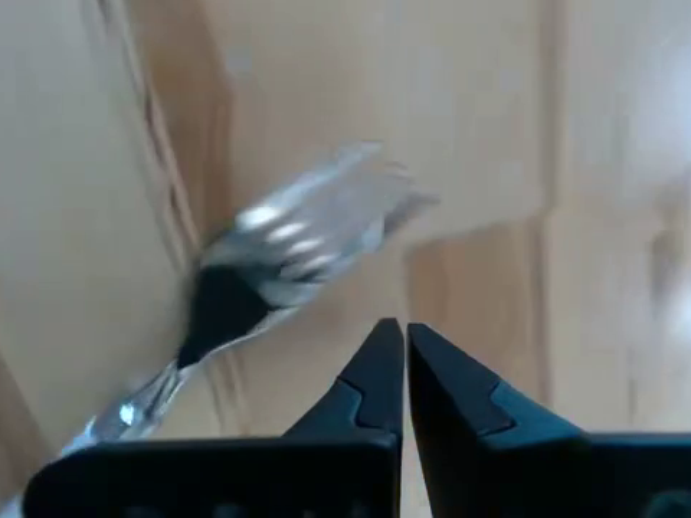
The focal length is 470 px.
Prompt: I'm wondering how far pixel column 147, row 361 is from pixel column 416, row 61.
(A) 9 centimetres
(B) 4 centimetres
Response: (A) 9 centimetres

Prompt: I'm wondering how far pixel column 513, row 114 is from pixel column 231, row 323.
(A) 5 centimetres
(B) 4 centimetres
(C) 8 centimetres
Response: (C) 8 centimetres

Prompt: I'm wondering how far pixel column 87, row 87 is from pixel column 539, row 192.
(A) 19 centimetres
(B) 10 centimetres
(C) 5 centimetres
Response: (B) 10 centimetres

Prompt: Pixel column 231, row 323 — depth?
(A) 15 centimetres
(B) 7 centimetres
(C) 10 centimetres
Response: (C) 10 centimetres

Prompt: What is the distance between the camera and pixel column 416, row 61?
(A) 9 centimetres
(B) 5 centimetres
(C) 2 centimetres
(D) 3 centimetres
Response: (A) 9 centimetres

